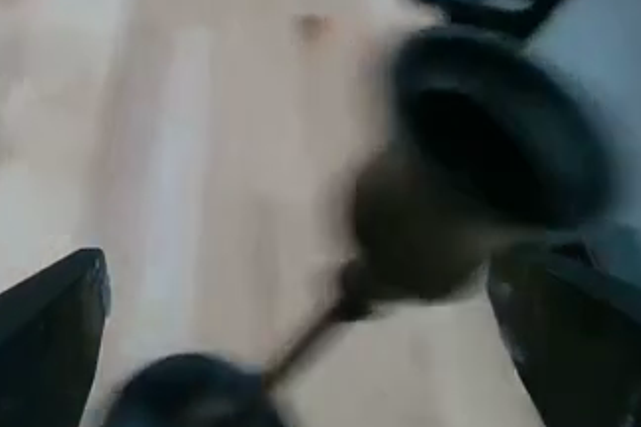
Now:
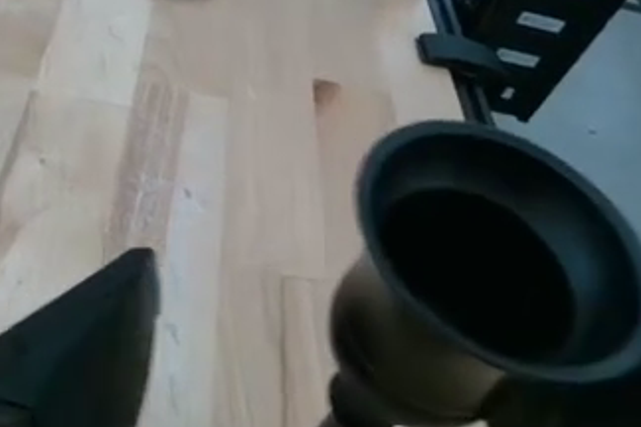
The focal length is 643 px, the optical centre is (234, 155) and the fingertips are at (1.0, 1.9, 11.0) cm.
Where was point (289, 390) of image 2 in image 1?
[265, 304]
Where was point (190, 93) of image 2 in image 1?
[177, 27]
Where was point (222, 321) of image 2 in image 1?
[203, 240]
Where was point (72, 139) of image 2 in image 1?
[57, 68]
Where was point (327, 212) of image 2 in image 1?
[310, 141]
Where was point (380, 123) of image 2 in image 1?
[367, 59]
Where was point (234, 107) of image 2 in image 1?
[220, 41]
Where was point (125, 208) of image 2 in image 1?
[112, 134]
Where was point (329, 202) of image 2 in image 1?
[312, 132]
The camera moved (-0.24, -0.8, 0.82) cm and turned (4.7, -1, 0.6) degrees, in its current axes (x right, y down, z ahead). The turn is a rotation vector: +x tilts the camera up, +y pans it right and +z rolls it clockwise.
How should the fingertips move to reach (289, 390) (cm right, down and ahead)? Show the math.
Match in image 1: (265, 304)
Lens distortion: small
Without the rotation = (265, 304) rotated by (-4.7, 1, -0.6) degrees = (279, 361)
Parallax in y = 361 − 390 = -29 px
Pixels from centre = 361 − 155 = 206 px
Depth = (focal length × move down − pixels from centre × move ahead) / parallax = (643 × (-0.8) − 206 × 0.82) / (-29) = (-514.4 − 168.92) / (-29) = -683.32 / (-29) = 23.6 cm
Right of the camera = (x − centre x) × depth / focal length = (289 − 234) × 23.6 / 643 = 2.0 cm
Down from the camera = (y − centre y) × depth / focal length = (390 − 155) × 23.6 / 643 = 8.6 cm
From the fingertips = (right, down, depth) − fingertips = (2.0, 8.6, 23.6) − (1.0, 1.9, 11.0) = (1.0, 6.7, 12.6) cm
Between the fingers? no
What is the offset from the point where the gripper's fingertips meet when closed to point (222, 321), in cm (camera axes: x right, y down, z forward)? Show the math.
Match in image 1: (203, 240)
Lens distortion: small
Without the rotation = (203, 240) rotated by (-4.7, 1, -0.6) degrees = (215, 295)
Parallax in y = 295 − 321 = -26 px
Pixels from centre = 295 − 155 = 140 px
Depth = (focal length × move down − pixels from centre × move ahead) / parallax = (643 × (-0.8) − 140 × 0.82) / (-26) = (-514.4 − 114.8) / (-26) = -629.2 / (-26) = 24.2 cm
Right of the camera = (x − centre x) × depth / focal length = (222 − 234) × 24.2 / 643 = -0.5 cm
Down from the camera = (y − centre y) × depth / focal length = (321 − 155) × 24.2 / 643 = 6.2 cm
From the fingertips = (right, down, depth) − fingertips = (-0.5, 6.2, 24.2) − (1.0, 1.9, 11.0) = (-1.5, 4.3, 13.2) cm
Between the fingers? no
